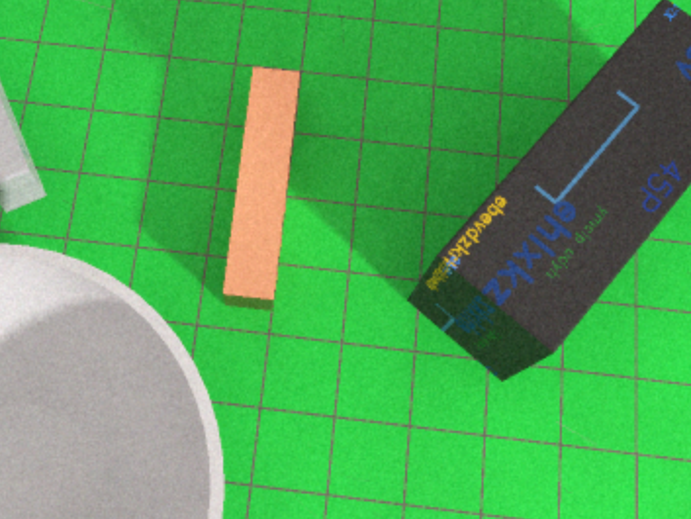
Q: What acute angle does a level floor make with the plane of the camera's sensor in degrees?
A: 16°.
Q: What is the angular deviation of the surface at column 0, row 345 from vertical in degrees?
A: 48°.
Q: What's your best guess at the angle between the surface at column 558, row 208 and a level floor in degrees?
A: 0°.
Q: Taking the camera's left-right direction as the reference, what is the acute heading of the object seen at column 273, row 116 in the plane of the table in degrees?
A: 85°.
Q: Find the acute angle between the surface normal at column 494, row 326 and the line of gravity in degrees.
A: 90°.
